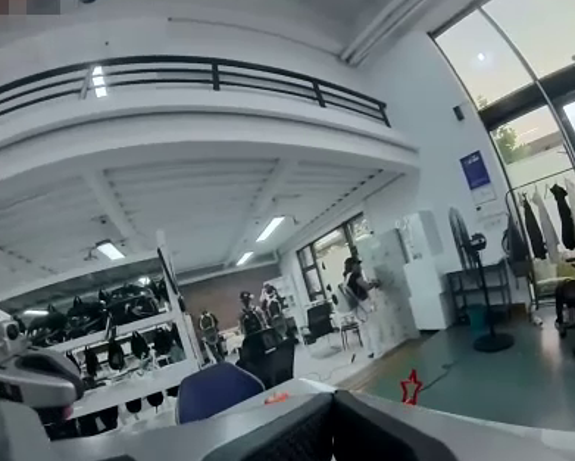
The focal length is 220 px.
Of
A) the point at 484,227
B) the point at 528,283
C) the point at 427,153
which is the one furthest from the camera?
the point at 427,153

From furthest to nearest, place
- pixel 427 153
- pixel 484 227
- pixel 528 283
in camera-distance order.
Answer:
pixel 427 153 > pixel 484 227 > pixel 528 283

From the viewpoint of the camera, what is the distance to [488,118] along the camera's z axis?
2.139 meters

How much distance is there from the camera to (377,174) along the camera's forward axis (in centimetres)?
358.7

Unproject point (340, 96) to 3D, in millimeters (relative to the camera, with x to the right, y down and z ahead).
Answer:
(665, -1918, 2985)

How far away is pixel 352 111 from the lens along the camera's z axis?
3046 millimetres

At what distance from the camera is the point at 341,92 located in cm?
302.2

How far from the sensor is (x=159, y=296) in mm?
1803

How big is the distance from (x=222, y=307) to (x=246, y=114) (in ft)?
12.790

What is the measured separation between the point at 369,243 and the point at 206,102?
111.60 inches

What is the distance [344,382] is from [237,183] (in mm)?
2828

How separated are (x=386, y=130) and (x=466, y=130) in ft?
3.547

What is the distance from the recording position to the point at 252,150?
206.7 centimetres

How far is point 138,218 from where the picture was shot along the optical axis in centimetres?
297.4

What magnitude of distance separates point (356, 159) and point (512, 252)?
213.3cm

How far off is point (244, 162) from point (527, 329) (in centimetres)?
358.7

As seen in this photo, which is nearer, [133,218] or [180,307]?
[180,307]

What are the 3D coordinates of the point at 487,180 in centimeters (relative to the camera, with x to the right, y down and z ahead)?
(238.4, -76.1, 210.9)

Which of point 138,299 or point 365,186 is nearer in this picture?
point 138,299

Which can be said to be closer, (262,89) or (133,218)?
(262,89)

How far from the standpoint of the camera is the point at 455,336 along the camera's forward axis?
1910 millimetres

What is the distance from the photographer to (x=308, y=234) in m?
5.201

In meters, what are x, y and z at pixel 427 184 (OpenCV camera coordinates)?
(1.975, -0.749, 2.874)
